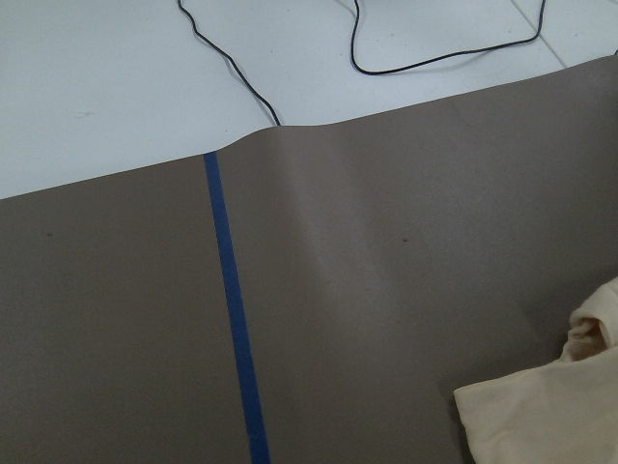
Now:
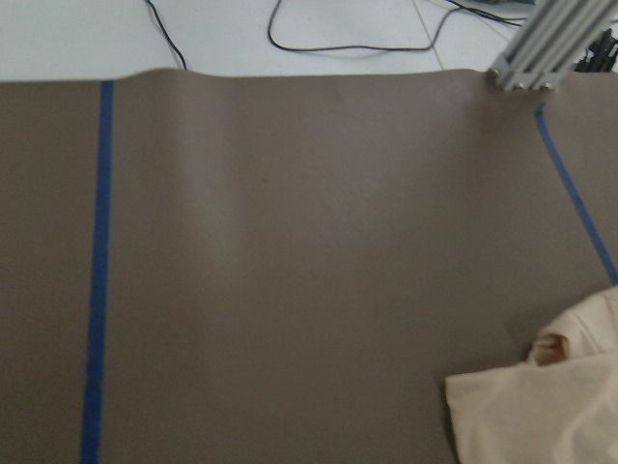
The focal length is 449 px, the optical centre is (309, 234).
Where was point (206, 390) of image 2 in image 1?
out of view
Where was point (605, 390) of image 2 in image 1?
out of view
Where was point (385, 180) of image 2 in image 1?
out of view
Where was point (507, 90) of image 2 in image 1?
out of view
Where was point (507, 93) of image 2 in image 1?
out of view
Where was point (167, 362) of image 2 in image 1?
out of view
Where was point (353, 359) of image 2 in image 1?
out of view
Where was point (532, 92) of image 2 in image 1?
out of view
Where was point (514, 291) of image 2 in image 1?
out of view
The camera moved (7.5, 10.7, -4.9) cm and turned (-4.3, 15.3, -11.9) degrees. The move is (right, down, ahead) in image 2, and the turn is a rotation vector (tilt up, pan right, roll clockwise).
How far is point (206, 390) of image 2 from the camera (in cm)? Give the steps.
Match in image 1: out of view, so can't triangulate
Depth: about 26.6 cm
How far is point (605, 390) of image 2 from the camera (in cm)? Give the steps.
Match in image 1: out of view, so can't triangulate
Depth: about 32.6 cm
